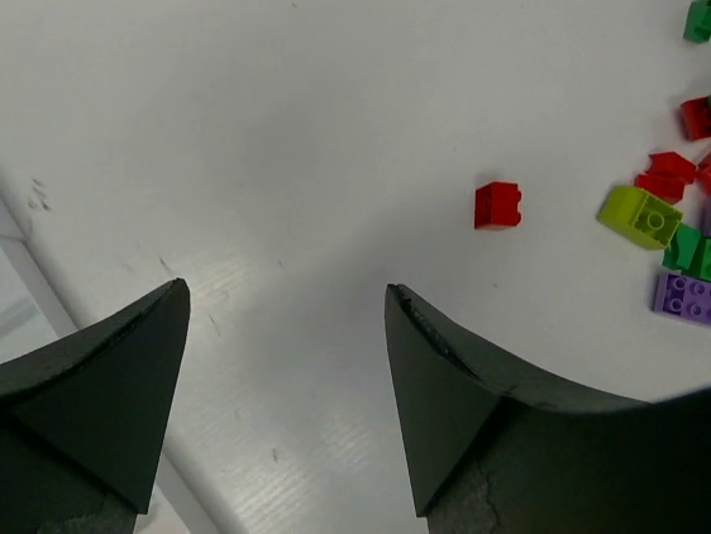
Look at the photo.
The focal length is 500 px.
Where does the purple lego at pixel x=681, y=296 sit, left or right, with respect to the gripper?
right

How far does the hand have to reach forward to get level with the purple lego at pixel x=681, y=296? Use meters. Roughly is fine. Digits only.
0.12

